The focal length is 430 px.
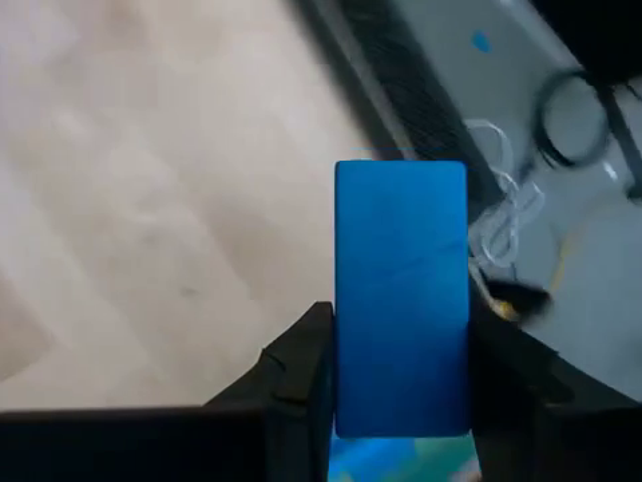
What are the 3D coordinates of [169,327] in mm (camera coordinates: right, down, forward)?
(-122, 70, 358)

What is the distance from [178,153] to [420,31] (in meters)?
0.25

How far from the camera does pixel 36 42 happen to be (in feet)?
1.07

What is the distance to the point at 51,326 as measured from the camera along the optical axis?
33.9 cm

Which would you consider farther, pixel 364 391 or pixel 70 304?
pixel 70 304

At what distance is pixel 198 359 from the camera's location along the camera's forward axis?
1.195ft

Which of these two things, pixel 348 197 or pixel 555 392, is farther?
pixel 348 197

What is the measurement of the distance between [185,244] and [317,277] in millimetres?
113

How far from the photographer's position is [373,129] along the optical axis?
380 millimetres

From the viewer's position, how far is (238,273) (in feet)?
1.21

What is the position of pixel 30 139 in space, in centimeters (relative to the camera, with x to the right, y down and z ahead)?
(-21.2, -7.4, 32.9)

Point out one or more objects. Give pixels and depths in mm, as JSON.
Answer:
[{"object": "blue block", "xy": [401, 295], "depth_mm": 87}]

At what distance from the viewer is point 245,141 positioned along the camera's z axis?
1.187 feet

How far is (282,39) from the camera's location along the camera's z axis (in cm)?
36.3

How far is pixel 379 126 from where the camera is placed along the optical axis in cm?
37.9

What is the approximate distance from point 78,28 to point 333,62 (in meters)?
0.20

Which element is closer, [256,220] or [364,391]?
[364,391]
